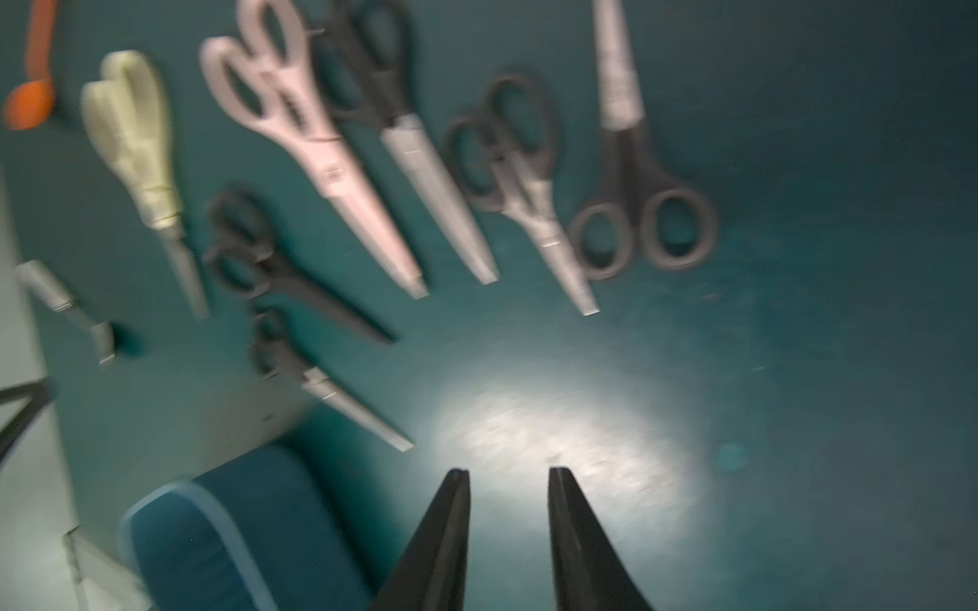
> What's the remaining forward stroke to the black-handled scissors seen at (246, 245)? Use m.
~0.183 m
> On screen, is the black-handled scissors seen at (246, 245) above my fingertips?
yes
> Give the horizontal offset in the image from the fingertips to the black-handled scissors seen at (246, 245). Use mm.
188 mm to the left
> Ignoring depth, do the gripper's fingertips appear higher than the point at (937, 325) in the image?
no
